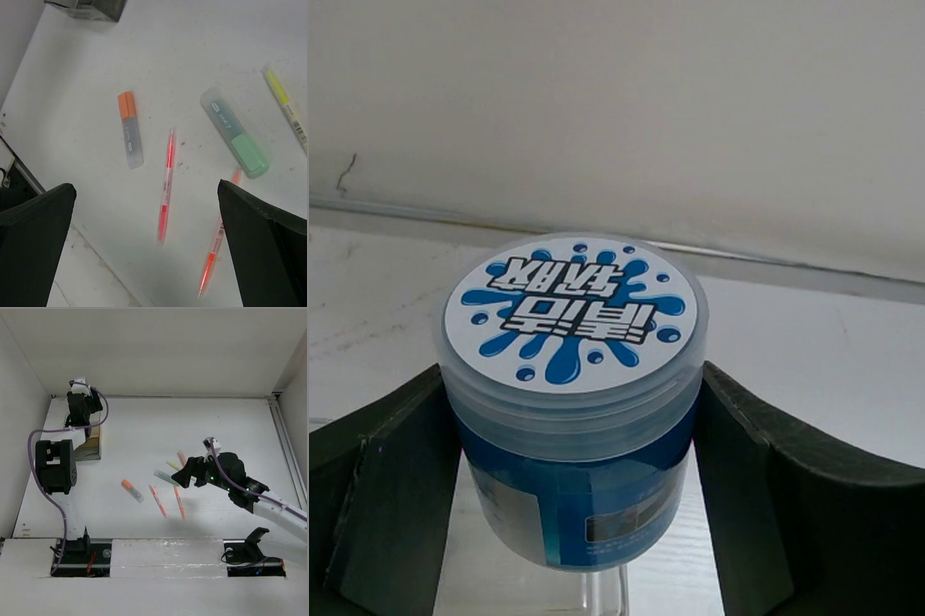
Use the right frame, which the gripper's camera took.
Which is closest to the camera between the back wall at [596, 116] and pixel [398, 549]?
Pixel [398, 549].

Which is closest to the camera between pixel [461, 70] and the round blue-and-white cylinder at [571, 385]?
The round blue-and-white cylinder at [571, 385].

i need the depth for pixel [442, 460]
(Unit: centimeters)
About 11.8 cm.

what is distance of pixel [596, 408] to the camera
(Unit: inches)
About 3.6 in.

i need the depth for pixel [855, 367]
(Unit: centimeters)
About 33.3 cm.

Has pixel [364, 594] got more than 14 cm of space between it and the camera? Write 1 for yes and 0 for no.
0

